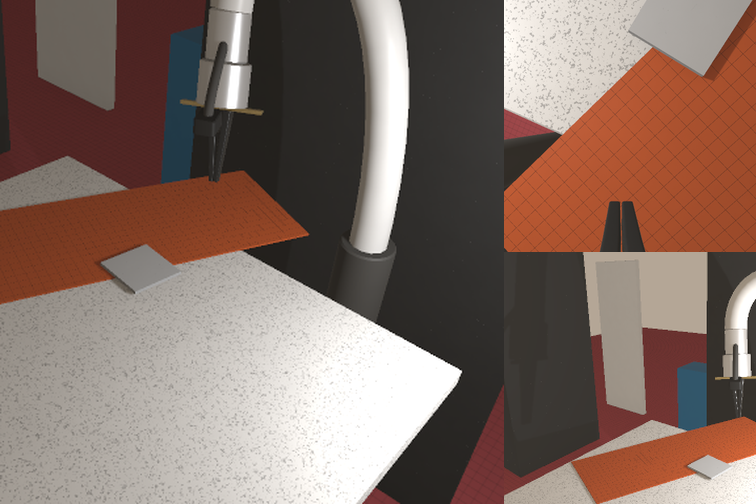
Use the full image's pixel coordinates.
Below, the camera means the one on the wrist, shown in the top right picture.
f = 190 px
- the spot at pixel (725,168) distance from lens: 18.7 centimetres
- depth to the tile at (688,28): 17.9 centimetres
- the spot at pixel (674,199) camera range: 18.8 centimetres
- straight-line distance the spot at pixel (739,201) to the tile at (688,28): 16.8 centimetres
